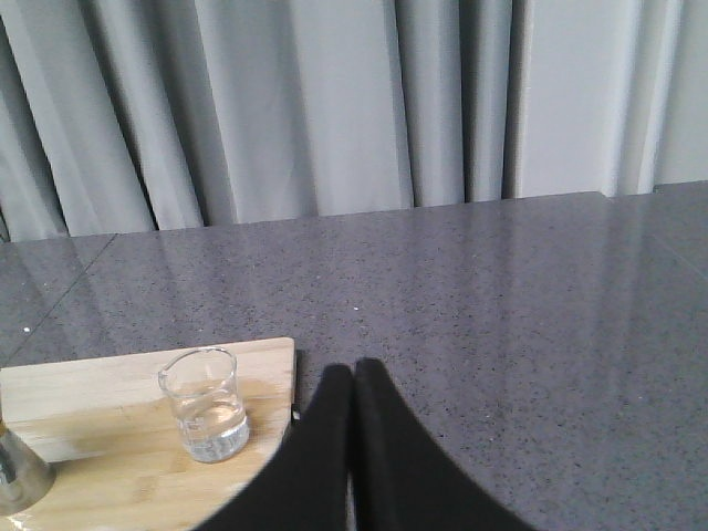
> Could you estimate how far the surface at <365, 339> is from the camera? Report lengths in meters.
0.495m
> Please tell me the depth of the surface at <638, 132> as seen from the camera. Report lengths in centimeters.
70.7cm
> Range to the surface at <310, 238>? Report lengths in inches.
27.5in
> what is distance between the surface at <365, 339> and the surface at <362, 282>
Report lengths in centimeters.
10.4cm
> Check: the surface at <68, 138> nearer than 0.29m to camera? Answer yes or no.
No
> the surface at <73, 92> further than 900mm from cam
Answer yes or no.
No
